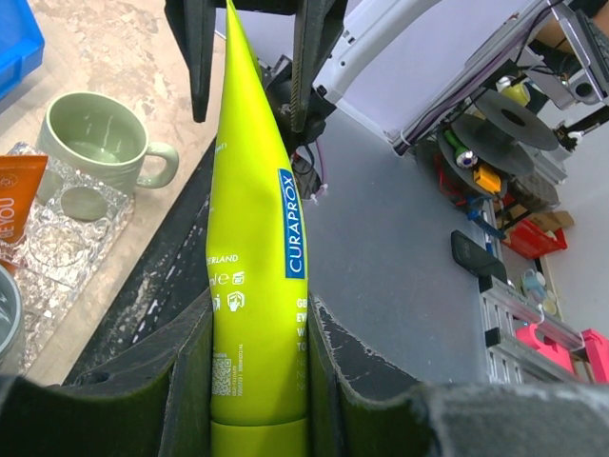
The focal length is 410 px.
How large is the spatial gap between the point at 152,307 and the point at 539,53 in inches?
29.82

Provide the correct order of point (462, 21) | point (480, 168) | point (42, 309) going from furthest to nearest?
point (480, 168)
point (462, 21)
point (42, 309)

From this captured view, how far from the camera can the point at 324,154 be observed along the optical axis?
710mm

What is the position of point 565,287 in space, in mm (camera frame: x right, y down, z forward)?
(1589, 357, 2552)

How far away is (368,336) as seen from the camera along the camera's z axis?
0.55m

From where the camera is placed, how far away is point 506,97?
0.86 metres

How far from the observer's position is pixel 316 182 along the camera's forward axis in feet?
2.10

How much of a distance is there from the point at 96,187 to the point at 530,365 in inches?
27.93

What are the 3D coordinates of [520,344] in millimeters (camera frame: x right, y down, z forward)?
(361, 194, 700)

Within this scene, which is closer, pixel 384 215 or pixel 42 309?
pixel 42 309

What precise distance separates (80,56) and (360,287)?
49.1cm

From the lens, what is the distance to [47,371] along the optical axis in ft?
1.08

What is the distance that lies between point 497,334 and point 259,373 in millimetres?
676

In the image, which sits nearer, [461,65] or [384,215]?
[384,215]

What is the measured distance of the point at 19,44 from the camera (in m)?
0.41

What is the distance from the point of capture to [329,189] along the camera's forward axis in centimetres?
66.5

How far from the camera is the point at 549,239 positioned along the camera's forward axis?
8.660 ft

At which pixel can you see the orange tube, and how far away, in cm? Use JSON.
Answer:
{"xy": [1, 195], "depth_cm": 26.3}

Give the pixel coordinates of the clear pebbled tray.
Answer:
(82, 224)
